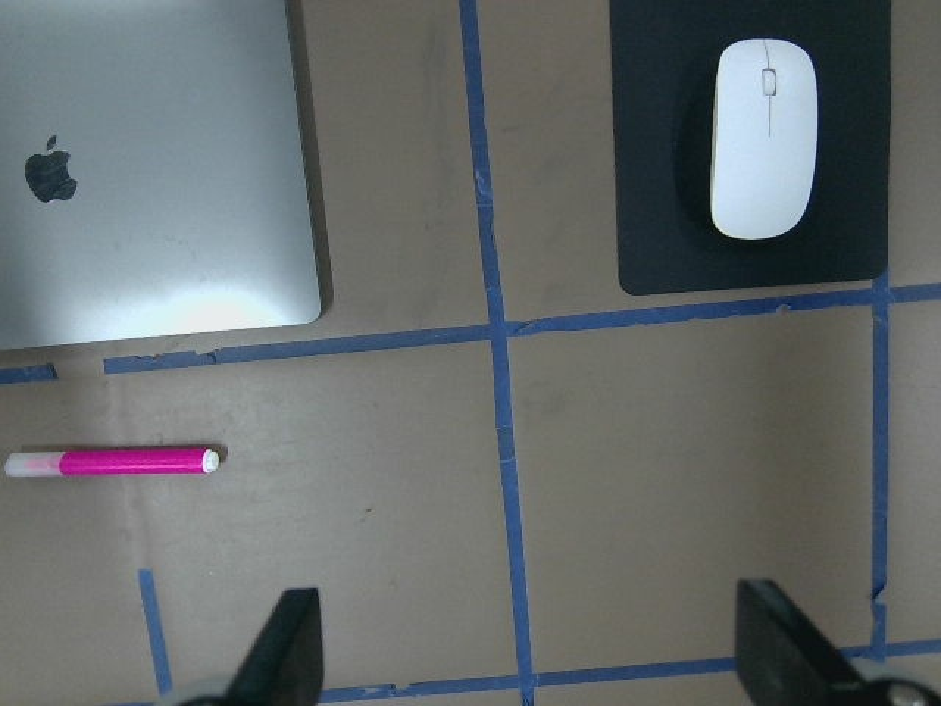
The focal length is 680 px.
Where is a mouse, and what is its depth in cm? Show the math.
Position in the image: (763, 140)
Edge pixels: (760, 239), (769, 38)
Apparent span = √((769 - 760)² + (239 - 38)²) = 201 px
Actual span ≈ 11.2 cm
Depth = focal length · actual span / apparent span = 680 · 11.2 / 201 = 37.9 cm
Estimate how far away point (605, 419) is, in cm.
43.6
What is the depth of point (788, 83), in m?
0.38
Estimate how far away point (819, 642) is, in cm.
11.8
